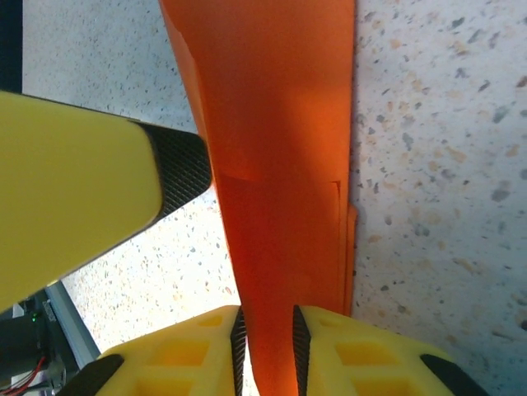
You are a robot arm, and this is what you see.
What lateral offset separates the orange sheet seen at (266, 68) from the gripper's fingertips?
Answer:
left 0.1 cm
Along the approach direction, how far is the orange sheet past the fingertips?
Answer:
4.5 cm
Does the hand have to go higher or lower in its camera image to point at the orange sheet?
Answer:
up
